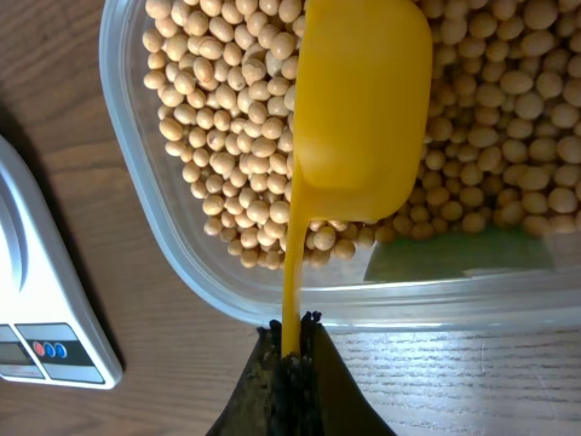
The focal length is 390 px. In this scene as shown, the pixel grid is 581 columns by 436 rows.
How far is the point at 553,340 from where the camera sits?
163mm

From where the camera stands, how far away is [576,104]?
0.325ft

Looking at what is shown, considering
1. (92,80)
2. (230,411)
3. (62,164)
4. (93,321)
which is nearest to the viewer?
(230,411)

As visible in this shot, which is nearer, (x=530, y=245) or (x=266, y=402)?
(x=266, y=402)

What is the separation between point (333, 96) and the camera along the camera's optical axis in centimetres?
8.4

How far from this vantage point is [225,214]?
0.434 ft

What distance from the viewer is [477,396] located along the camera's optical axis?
184 millimetres

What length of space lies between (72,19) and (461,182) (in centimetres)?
21.0

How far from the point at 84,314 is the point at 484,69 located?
268 millimetres

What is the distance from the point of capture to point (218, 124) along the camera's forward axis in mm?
121

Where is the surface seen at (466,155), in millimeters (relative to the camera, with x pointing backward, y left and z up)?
(-114, -51, 18)

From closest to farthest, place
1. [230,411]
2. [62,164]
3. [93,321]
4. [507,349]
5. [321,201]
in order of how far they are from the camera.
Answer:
[230,411]
[321,201]
[507,349]
[62,164]
[93,321]

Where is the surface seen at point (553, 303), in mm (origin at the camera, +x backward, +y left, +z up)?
(-90, -59, -19)

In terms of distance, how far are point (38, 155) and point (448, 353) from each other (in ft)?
0.87

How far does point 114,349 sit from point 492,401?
0.24 metres

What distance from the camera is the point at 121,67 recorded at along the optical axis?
0.377ft

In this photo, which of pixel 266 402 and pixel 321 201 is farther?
pixel 321 201

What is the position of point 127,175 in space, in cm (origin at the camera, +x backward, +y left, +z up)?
(-22.3, 9.4, 2.5)

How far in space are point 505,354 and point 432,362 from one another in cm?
3.2

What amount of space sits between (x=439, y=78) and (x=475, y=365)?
0.444 feet

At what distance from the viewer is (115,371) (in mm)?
275

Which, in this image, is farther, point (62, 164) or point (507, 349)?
point (62, 164)

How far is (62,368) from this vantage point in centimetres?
28.8
